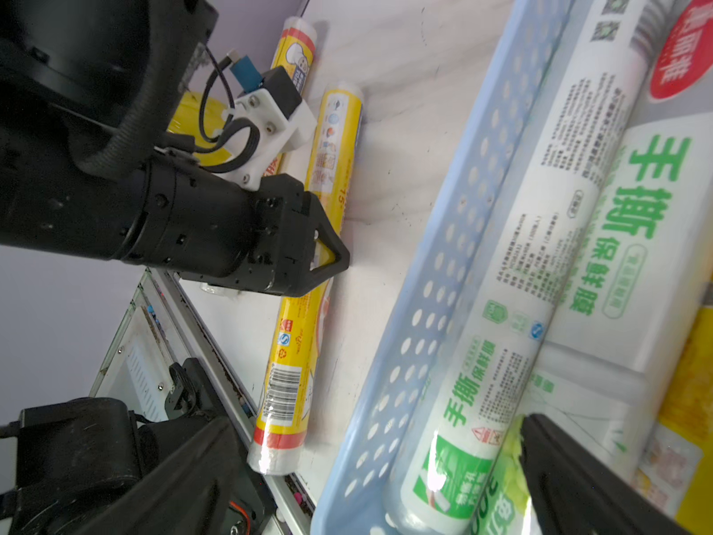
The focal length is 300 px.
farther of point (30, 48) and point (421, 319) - point (421, 319)
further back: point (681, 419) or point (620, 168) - point (620, 168)
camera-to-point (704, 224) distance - 112 mm
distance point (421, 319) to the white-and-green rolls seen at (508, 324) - 43 mm
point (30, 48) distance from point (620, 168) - 233 mm
